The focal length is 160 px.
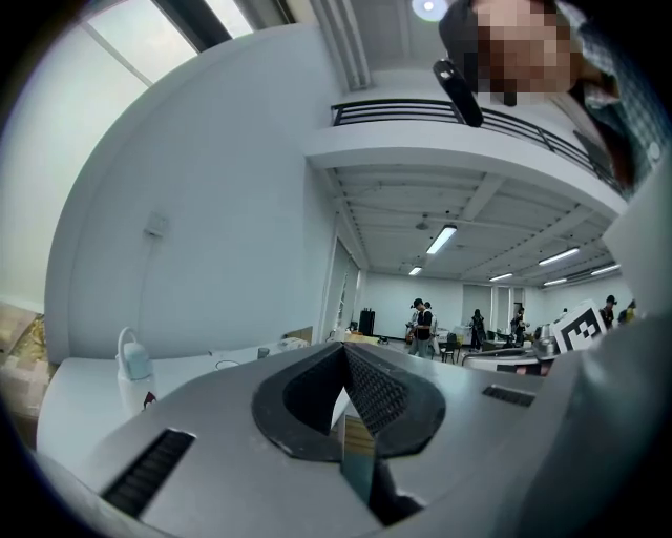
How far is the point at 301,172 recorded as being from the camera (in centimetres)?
134.4

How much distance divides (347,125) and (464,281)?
5.257m

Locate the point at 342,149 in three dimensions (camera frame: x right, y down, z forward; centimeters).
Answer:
(3.5, -107.5, 124.7)

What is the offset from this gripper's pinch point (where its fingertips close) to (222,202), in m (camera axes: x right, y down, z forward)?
(-0.607, -0.389, 0.560)

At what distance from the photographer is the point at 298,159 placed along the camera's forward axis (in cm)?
126.4

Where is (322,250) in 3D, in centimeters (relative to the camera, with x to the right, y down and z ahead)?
(-20.6, -21.7, 200.1)

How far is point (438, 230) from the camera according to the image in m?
2.678

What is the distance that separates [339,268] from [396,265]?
214.8cm

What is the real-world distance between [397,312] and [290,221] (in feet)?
14.246

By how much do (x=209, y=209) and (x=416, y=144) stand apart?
155.3cm

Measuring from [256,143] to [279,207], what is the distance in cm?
47.9

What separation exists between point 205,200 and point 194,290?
42.5 cm

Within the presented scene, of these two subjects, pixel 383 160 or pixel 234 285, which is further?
pixel 383 160

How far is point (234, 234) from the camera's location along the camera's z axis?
30.64 inches

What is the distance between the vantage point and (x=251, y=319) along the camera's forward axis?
0.925 m

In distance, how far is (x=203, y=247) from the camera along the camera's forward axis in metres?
0.607

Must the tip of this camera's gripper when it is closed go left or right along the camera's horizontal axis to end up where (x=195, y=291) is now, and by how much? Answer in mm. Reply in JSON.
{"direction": "left", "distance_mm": 669}

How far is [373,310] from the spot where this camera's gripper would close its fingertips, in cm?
495.5

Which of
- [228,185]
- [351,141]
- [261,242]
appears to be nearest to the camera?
[228,185]

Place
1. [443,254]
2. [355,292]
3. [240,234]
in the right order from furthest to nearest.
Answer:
[355,292] → [443,254] → [240,234]

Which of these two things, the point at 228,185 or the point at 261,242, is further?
the point at 261,242

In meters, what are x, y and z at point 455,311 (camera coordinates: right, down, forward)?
(3.587, 1.363, 4.161)

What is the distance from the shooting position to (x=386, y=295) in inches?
187.40

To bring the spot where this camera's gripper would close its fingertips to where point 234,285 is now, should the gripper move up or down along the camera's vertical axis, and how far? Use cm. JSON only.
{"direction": "down", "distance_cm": 4.7}

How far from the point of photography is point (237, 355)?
2.041 ft

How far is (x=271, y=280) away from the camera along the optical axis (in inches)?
43.53

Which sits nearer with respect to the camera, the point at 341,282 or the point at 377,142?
the point at 377,142
